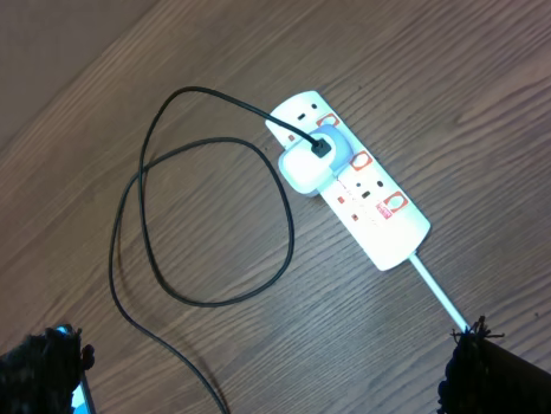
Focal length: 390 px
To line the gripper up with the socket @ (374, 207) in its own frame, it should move 0.101 meters right and 0.081 meters down.
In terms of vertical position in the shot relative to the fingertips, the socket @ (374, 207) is further up.
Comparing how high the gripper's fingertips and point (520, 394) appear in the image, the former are higher.
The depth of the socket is 0.374 meters.
